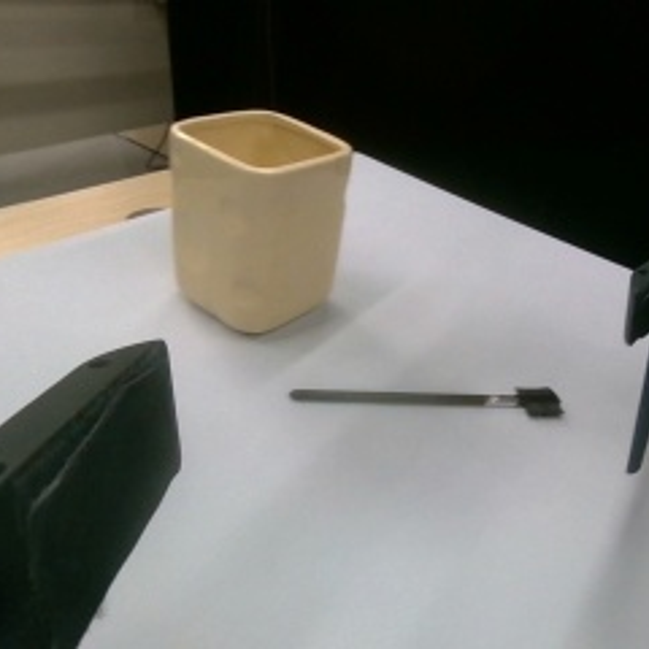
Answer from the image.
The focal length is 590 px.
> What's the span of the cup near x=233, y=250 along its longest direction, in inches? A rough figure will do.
It's 5 inches long.
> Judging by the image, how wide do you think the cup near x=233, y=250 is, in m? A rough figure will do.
Close to 0.10 meters.
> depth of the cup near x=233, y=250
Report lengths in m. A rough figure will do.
Around 0.32 meters.
